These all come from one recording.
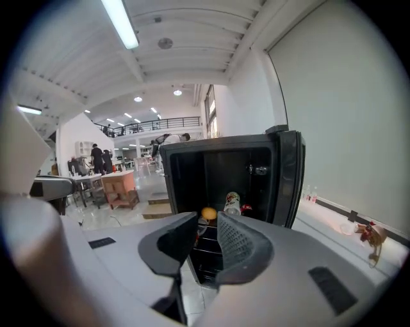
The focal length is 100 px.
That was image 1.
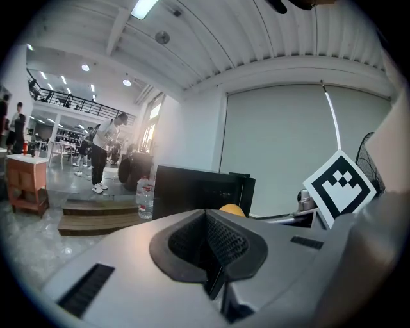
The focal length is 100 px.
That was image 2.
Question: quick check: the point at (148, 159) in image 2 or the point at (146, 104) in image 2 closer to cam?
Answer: The point at (148, 159) in image 2

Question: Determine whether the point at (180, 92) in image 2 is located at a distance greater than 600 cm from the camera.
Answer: No

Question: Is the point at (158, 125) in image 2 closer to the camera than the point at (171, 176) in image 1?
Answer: No

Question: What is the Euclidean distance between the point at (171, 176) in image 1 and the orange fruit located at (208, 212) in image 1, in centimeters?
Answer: 33.6 cm

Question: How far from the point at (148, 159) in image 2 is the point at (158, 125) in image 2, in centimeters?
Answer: 170.0 cm

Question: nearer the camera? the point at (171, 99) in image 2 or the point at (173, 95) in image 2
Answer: The point at (173, 95) in image 2

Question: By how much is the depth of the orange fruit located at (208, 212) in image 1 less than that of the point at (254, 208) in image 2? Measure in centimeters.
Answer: 79.1 cm

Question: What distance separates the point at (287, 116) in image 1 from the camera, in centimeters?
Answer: 103.5 cm

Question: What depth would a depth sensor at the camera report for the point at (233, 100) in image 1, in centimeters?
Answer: 206.6 cm

